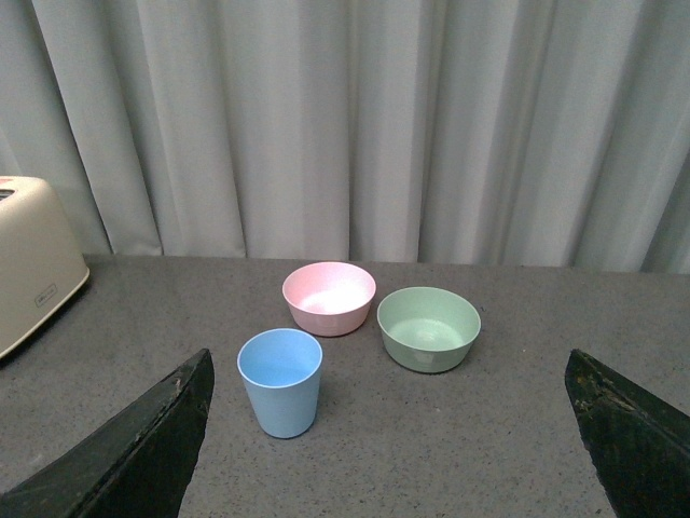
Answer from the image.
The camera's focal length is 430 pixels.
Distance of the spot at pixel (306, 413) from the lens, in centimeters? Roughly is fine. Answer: Around 40cm
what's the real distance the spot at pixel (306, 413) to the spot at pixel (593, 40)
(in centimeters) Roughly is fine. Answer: Around 57cm
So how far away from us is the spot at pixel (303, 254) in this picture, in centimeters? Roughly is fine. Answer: Around 70cm
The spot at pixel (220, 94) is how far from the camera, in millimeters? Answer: Around 576mm
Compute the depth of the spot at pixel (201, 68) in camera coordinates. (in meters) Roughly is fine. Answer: Around 0.55m
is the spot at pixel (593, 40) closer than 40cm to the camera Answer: Nope
